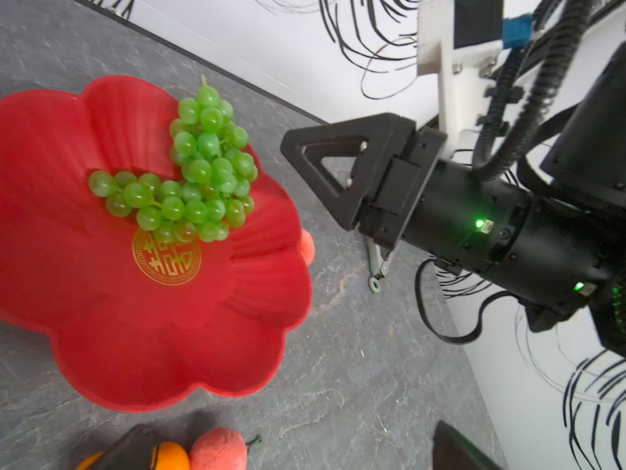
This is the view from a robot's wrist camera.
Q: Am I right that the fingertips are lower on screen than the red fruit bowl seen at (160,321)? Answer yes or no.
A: Yes.
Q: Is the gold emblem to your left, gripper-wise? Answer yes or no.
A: yes
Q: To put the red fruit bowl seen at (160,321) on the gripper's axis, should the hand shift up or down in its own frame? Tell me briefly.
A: It's down in the gripper's frame.
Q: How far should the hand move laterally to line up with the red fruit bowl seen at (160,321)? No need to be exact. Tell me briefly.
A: Roughly 11 cm left.
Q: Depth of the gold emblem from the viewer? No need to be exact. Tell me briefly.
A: About 27 cm.
